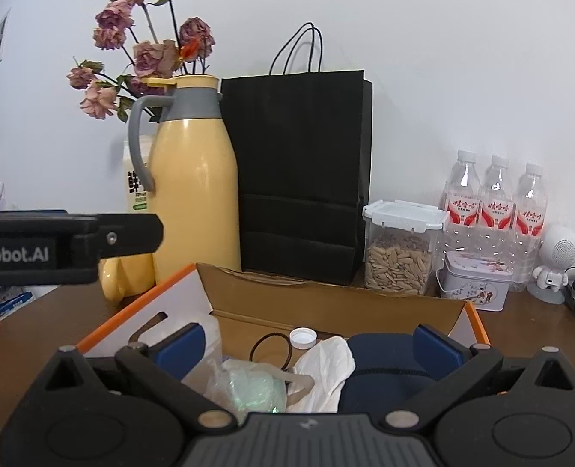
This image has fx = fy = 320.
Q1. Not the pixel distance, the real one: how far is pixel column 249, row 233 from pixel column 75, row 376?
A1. 18.8 inches

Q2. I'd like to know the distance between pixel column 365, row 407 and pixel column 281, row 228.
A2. 14.8 inches

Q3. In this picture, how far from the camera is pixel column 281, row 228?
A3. 20.4 inches

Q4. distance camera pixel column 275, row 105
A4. 18.7 inches

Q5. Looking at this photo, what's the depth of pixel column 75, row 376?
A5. 2.6 inches

